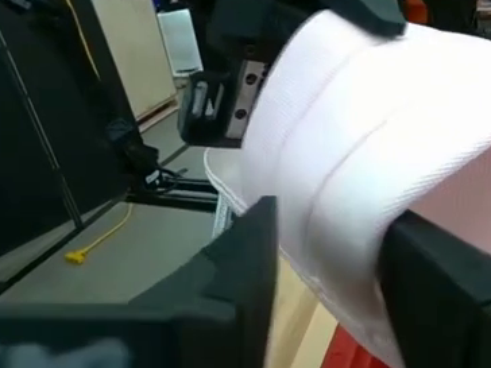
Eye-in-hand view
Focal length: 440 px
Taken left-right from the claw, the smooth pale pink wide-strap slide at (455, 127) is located 2.6cm to the right.
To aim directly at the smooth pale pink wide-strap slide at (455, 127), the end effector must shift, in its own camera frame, up.
